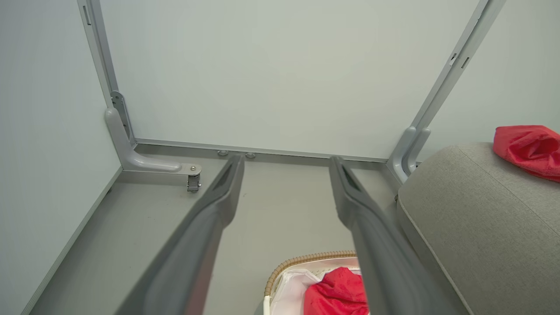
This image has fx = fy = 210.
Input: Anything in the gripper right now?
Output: No, the jaws are open with nothing between them.
Input: If I'm looking through this camera, how far away is the basket at (301, 260)?
Output: From the lens, the basket at (301, 260) is about 39.8 cm away.
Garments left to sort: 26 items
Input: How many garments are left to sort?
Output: 26 items
Input: How far does the spot at (211, 151) lie from the point of view of this shot?
Output: The camera is separated from the spot at (211, 151) by 84.6 cm.
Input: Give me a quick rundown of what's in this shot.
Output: An open two-jaw gripper faces white panels in a grey metal frame, with a lined basket holding red cloth below and a grey upholstered piece with another red cloth on it at right.
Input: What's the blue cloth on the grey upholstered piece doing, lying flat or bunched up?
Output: That cloth is red, not blue, and it's bunched up.
